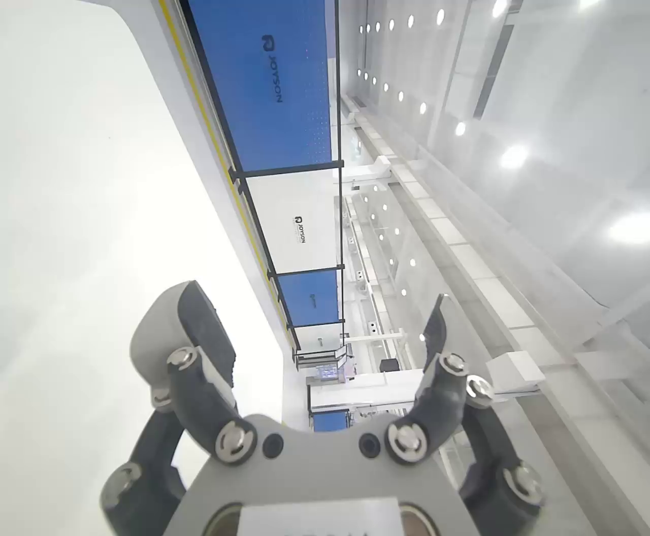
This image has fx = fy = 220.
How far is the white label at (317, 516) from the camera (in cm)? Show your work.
True size ≈ 3.4 cm
Opposite edges: (240, 516), (399, 516)
Size in pixels = 399 - 240 = 159 px
Depth = focal length * true size / size in pixels = 220 * 3.4 / 159 = 4.7 cm
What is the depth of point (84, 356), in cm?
18.0
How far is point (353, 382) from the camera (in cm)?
348.7
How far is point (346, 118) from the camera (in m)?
6.550
